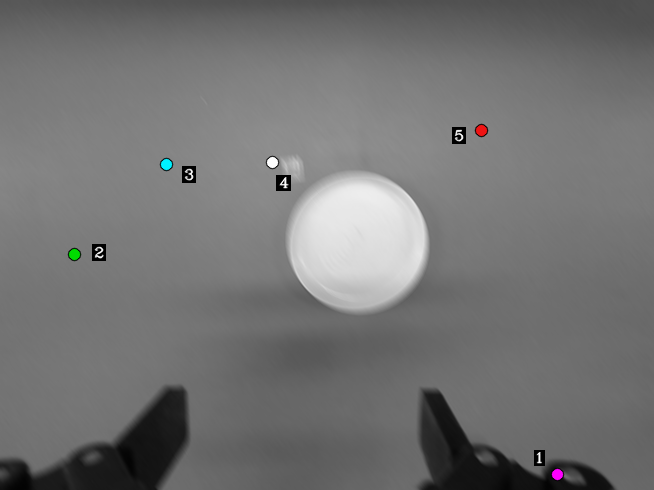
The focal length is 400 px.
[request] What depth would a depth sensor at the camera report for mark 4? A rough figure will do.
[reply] 54 centimeters.
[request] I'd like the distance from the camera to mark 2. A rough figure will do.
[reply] 55 centimeters.
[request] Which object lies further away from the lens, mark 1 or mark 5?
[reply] Mark 5.
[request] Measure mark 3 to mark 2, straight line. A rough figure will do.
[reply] 18 centimeters.
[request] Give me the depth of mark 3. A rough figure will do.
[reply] 54 centimeters.
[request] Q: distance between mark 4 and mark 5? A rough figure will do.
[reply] 28 centimeters.
